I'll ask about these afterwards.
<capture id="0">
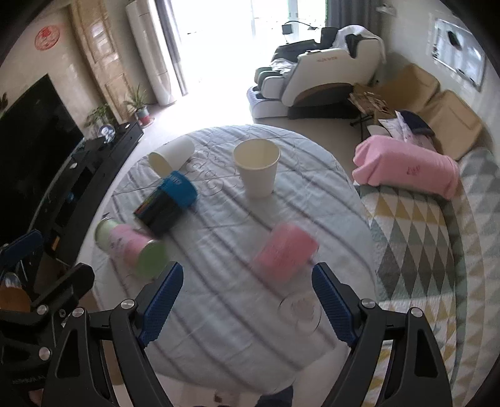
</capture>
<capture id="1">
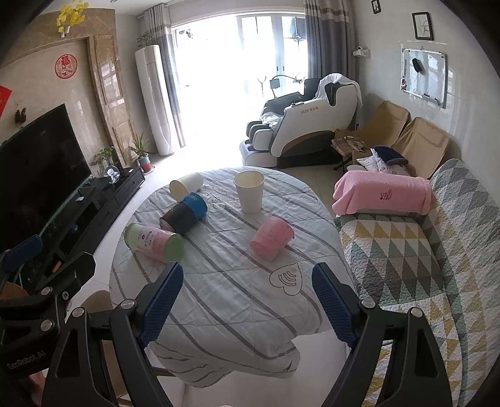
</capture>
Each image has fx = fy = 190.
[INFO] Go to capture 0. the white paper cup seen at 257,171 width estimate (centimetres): 6.6
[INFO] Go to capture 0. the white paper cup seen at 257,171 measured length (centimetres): 9.7
